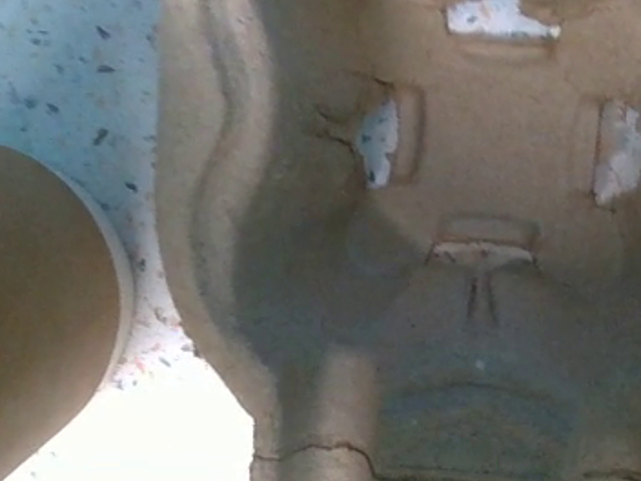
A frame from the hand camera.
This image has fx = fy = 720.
Prompt: Less than 7 inches between the lens and the moulded brown pulp cup carrier seen at 503,175? Reply YES or NO.
Response: YES

Prompt: Can you tell how far the surface at 640,194 is from the camera?
Response: 5 inches

Prompt: Which has the lower depth value, the surface at 640,66 or the surface at 108,144?
Response: the surface at 640,66

